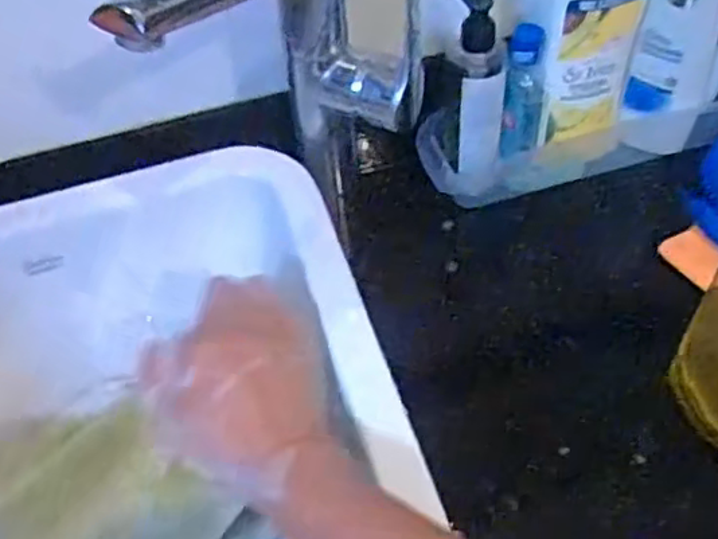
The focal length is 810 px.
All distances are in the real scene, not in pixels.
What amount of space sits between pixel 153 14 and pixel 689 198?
1.674 ft

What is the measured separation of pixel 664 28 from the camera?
66.8cm

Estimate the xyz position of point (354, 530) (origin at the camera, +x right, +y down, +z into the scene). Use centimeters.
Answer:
(-0.2, 11.9, 37.0)

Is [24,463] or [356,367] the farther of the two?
[356,367]

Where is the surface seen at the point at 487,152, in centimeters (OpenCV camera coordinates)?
(11.0, -10.0, 69.5)

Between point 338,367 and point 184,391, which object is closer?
point 184,391

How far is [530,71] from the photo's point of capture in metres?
0.66

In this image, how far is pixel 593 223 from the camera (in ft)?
2.38

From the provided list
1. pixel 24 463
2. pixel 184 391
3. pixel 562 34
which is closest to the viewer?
pixel 24 463

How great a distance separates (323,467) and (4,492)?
14.5 centimetres

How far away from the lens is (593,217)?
2.395 feet

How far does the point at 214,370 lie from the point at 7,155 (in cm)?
33.2

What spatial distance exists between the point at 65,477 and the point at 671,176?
22.49 inches

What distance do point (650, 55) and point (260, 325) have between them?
0.43 meters

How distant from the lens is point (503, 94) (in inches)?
25.74

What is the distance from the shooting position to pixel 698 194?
708mm

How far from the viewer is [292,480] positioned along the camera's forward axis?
397 millimetres

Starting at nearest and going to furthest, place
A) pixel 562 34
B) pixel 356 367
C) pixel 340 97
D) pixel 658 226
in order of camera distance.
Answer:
pixel 356 367, pixel 340 97, pixel 562 34, pixel 658 226

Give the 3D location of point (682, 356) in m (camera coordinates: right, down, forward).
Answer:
(0.232, 0.063, 0.586)

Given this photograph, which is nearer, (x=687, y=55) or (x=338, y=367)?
(x=338, y=367)

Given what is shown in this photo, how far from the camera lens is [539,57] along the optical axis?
64.8cm

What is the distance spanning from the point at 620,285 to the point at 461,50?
9.68 inches

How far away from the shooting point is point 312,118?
569 millimetres
